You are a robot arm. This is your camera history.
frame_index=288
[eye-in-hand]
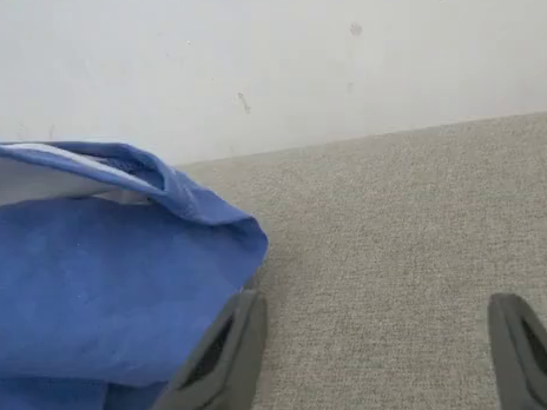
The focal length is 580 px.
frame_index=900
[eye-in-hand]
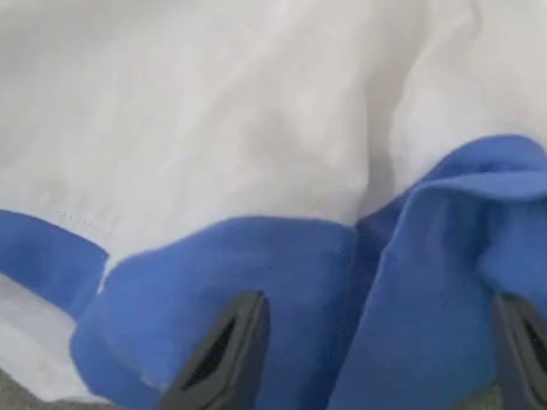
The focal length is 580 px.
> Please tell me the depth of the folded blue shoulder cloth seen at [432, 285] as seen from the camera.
11.0 cm
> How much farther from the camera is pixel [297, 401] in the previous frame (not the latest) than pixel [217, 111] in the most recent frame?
6.5 cm
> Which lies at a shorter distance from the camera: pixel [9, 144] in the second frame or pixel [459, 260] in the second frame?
pixel [459, 260] in the second frame
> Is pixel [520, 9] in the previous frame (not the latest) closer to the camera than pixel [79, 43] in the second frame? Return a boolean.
false
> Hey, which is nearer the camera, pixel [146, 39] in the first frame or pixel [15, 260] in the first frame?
pixel [15, 260] in the first frame
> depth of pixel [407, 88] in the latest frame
14.7 cm
